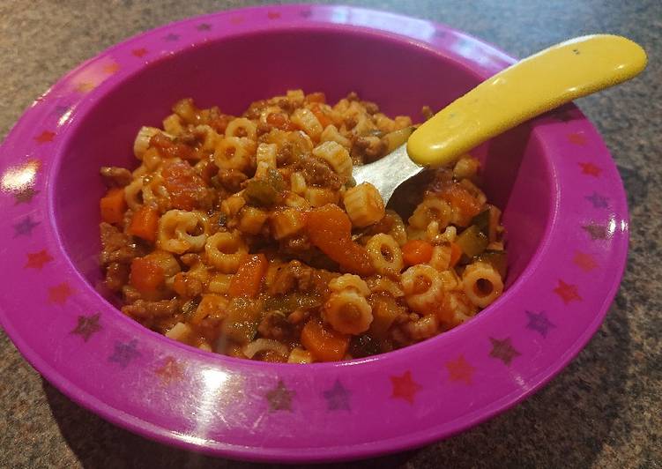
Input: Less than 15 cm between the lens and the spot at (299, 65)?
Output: No.
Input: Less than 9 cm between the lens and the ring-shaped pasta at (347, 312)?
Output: No.
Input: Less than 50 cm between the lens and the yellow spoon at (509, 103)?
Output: Yes.
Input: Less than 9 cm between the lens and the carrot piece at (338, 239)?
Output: No.
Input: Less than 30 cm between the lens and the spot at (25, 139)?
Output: Yes.
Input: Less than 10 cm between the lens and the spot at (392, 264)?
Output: No.
